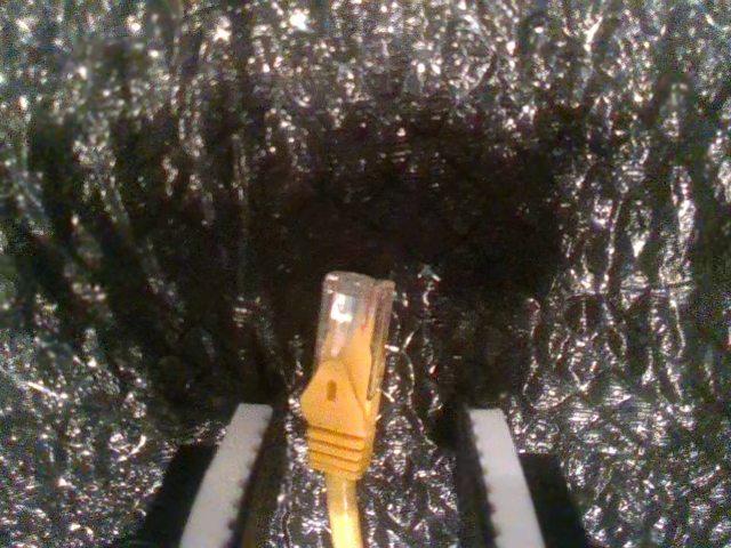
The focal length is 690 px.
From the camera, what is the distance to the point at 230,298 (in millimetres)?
123

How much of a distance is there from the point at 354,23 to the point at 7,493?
107mm

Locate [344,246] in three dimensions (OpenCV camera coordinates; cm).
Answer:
(-0.5, -0.4, 12.2)

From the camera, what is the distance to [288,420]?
136 millimetres

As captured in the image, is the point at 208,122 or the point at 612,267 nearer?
the point at 208,122

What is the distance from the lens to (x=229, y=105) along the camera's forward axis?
109 millimetres

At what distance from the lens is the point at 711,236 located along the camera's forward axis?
0.131 metres

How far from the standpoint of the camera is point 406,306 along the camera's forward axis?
0.129 metres

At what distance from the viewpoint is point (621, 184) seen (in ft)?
0.406

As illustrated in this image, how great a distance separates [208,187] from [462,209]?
0.142 ft

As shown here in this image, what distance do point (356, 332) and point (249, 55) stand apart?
0.162 ft

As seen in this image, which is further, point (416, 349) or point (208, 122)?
point (416, 349)

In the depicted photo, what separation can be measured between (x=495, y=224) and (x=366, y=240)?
0.077 feet

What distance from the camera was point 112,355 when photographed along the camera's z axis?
12.4cm

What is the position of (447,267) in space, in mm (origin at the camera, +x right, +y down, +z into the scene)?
(13, -1, 127)

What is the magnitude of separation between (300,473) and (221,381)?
0.029 m

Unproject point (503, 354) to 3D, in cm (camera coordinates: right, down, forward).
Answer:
(2.5, 1.6, 13.7)

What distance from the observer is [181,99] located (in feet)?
0.354

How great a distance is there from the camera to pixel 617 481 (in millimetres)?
157

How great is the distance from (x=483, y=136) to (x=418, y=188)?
0.046ft
